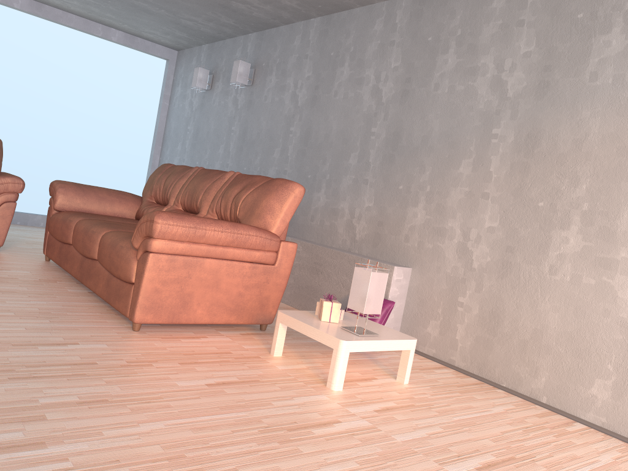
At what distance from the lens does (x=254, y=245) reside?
3126 mm

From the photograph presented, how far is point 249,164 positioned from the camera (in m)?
5.40

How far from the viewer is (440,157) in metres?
3.61

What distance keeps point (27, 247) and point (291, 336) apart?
2835mm

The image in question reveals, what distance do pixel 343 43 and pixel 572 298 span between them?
2772mm

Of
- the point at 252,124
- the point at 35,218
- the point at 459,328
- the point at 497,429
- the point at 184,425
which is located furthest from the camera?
the point at 35,218

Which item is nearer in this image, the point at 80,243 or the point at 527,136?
the point at 527,136

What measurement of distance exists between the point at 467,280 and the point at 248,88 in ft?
10.8

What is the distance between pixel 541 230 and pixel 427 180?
89cm

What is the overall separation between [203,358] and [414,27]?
2.75m

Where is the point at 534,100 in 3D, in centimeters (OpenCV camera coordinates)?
(127, -78, 313)

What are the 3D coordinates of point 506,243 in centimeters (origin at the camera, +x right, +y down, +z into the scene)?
(112, 4, 317)

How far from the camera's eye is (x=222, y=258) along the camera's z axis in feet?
9.96

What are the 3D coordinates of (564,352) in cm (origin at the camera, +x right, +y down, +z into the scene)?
(131, 61, 284)

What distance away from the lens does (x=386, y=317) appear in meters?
3.51

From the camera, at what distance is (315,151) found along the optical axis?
4.62m

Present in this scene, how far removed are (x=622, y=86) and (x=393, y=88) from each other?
161cm

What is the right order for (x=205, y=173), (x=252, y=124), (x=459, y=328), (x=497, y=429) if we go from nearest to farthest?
(x=497, y=429) < (x=459, y=328) < (x=205, y=173) < (x=252, y=124)

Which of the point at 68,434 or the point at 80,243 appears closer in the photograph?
the point at 68,434

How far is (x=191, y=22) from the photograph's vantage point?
5686 mm

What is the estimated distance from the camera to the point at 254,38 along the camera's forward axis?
18.3 ft

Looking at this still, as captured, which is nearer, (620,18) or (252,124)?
(620,18)

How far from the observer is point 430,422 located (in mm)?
2348
